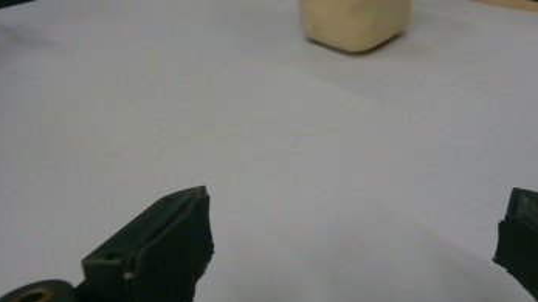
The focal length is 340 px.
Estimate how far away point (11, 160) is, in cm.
22.3
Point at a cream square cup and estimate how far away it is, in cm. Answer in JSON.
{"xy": [351, 25], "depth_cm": 27.2}
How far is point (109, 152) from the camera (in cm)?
22.2
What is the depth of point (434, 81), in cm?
25.8
